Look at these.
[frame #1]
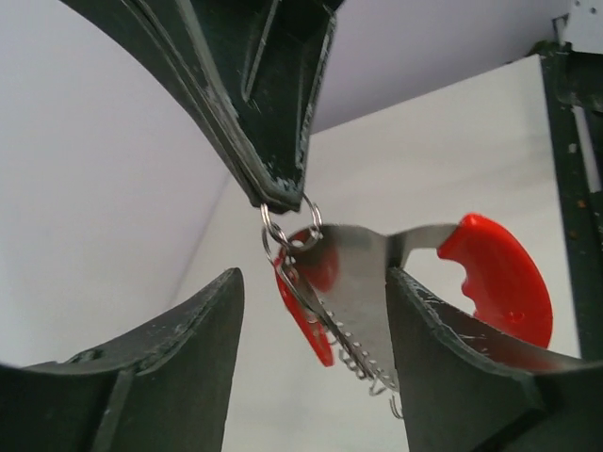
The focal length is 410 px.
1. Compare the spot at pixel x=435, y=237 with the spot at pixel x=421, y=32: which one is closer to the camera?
The spot at pixel x=435, y=237
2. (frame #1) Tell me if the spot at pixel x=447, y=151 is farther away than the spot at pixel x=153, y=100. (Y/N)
N
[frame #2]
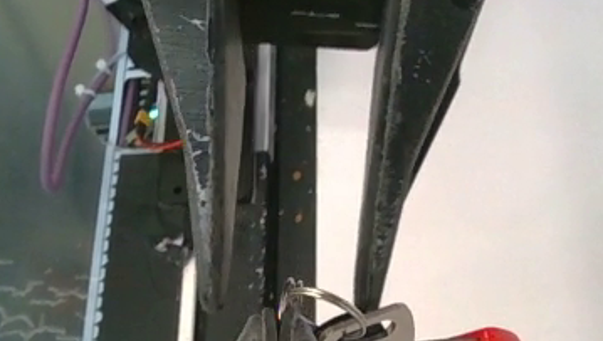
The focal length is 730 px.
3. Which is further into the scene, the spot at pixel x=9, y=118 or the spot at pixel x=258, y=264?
The spot at pixel x=9, y=118
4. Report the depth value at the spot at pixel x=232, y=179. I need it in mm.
171 mm
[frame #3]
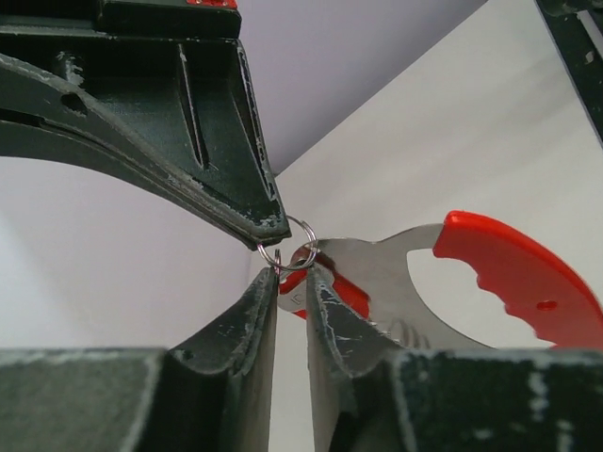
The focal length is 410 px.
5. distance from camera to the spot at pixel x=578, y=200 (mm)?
409 mm
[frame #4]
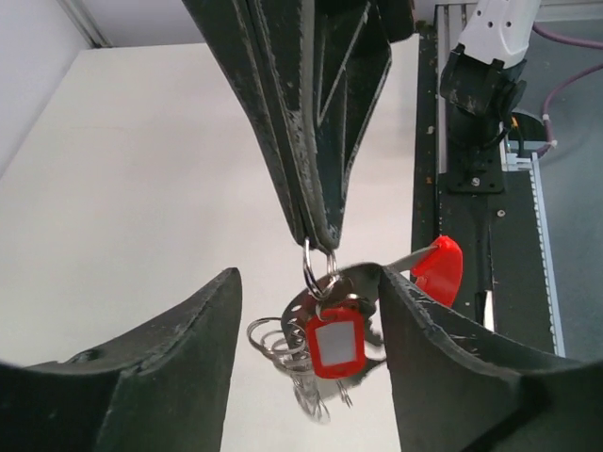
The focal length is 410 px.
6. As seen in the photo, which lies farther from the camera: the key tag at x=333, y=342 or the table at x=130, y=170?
The table
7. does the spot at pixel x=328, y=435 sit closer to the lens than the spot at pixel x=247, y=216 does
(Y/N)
Y
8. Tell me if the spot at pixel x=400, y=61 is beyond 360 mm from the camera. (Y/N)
Y
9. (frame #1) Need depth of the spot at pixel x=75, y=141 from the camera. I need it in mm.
747 mm
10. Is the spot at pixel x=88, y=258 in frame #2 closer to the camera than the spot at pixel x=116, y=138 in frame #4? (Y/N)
Y
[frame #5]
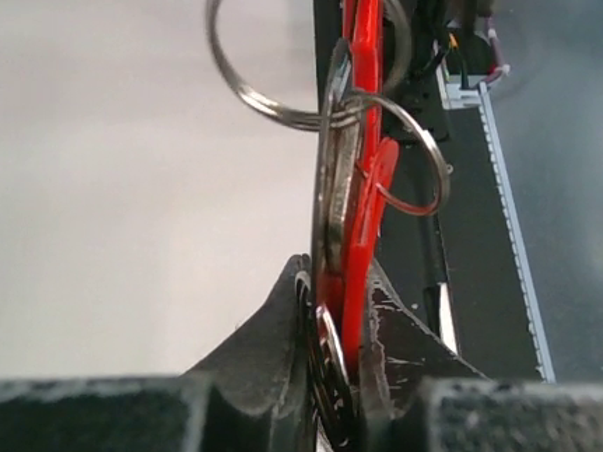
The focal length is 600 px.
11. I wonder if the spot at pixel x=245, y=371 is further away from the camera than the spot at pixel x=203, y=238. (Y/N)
N
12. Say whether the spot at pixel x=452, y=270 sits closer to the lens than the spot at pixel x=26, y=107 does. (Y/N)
Y
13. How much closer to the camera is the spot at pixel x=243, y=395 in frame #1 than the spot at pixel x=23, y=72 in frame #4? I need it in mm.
178 mm
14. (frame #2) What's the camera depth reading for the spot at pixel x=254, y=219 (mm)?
526 mm
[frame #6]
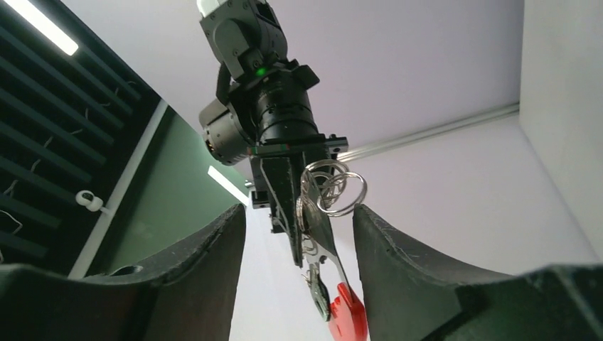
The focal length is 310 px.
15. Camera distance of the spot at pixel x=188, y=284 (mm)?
73 mm
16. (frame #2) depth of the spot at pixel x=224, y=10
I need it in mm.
150 mm
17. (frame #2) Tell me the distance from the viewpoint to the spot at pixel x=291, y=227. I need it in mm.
524 mm
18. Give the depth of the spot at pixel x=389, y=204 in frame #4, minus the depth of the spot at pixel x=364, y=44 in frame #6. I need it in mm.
-212 mm
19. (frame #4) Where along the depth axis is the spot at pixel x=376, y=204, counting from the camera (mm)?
554 mm
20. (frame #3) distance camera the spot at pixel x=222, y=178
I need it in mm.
142 mm
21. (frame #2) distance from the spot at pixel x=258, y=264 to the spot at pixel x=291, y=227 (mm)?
38 mm
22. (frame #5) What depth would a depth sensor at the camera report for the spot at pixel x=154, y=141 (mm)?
540 mm
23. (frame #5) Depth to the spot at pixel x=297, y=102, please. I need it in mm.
563 mm
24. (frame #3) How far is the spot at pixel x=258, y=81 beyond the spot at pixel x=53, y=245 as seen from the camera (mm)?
152 mm
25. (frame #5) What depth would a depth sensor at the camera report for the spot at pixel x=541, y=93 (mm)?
560 mm
